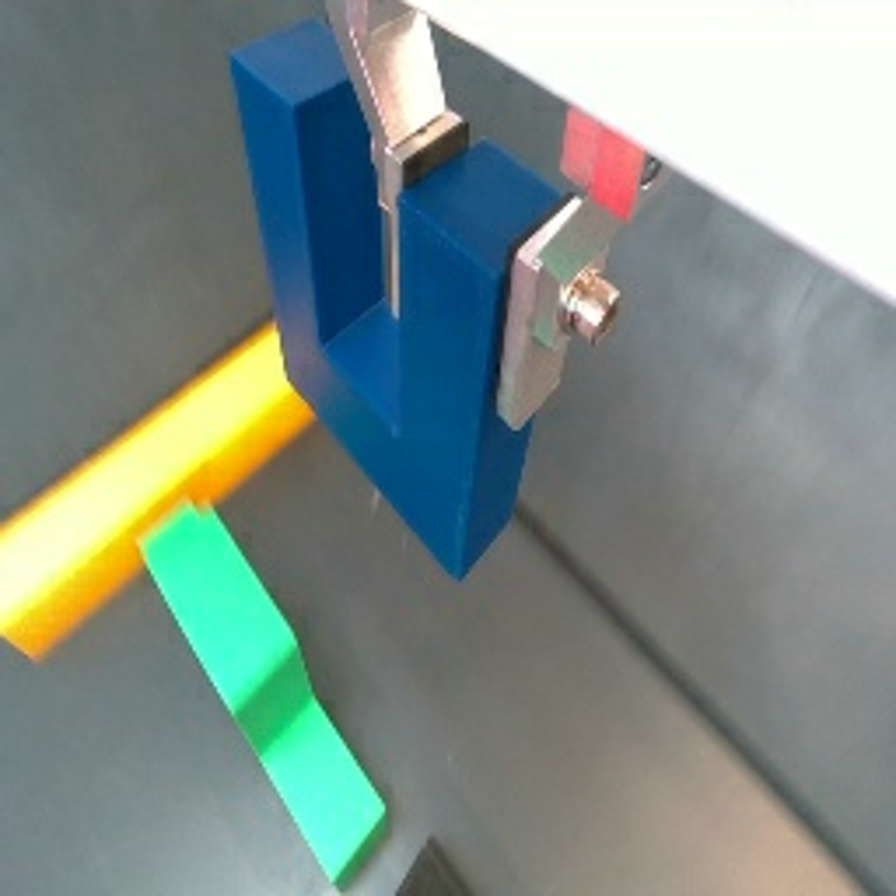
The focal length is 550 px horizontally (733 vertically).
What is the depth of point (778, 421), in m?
0.29
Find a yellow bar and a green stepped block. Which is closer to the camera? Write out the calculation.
Yellow bar: at (64, 554), depth: about 28.8 cm
Green stepped block: at (250, 656), depth: about 20.7 cm
Comparison: 20.7 < 28.8
Closer to the camera: green stepped block
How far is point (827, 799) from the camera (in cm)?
27.6
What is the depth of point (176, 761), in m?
0.28
